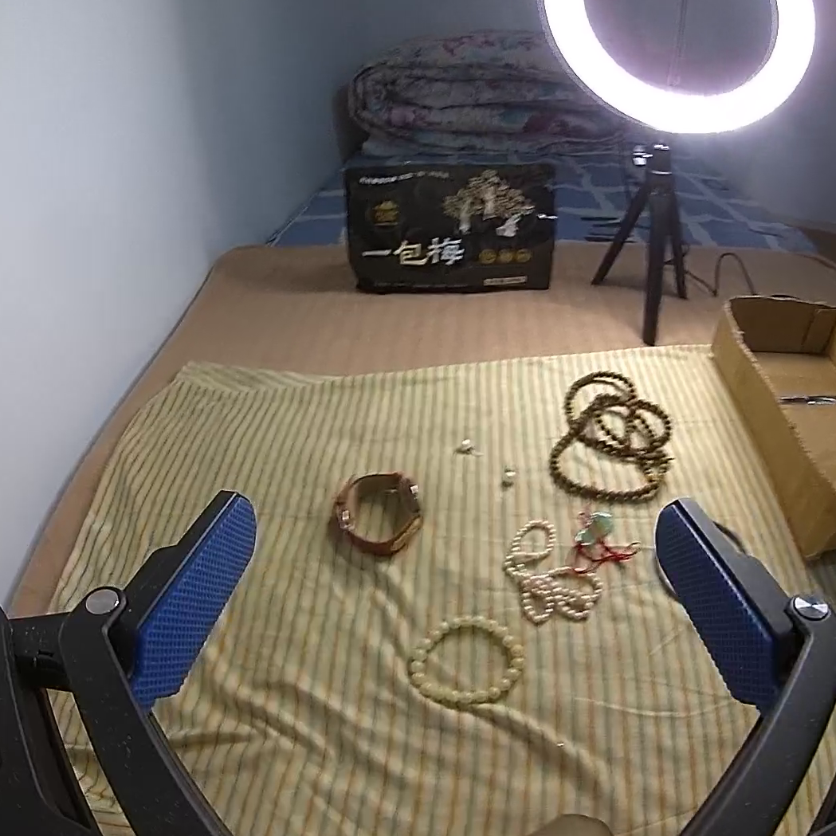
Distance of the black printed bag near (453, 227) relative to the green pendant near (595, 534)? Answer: Approximately 36.1cm.
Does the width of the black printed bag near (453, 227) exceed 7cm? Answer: Yep.
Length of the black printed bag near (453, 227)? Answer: Approximately 23.7cm.
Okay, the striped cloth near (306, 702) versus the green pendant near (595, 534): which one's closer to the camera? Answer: The striped cloth.
